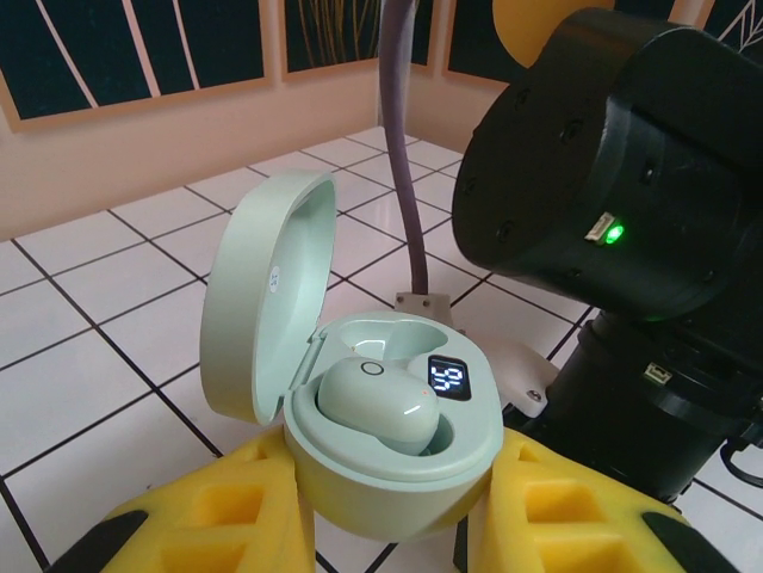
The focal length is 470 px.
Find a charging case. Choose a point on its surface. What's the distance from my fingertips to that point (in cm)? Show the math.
Where the fingertips would meet: pixel (386, 461), depth ≈ 9.4 cm
Charging case: pixel (266, 357), depth ≈ 9.2 cm
Ahead = object depth − fingertip depth = 9.2 − 9.4 = -0.2 cm
Right of the fingertips ≈ -2.3 cm
Down from the fingertips ≈ -2.1 cm
Distance = √(ahead² + right² + down²) = √((-0.2)² + (-2.3)² + (-2.1)²) = 3.1 cm
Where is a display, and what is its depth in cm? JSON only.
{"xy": [448, 375], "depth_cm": 9.4}
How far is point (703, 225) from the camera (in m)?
0.112
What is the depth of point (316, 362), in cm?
9.4
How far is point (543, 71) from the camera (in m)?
0.124
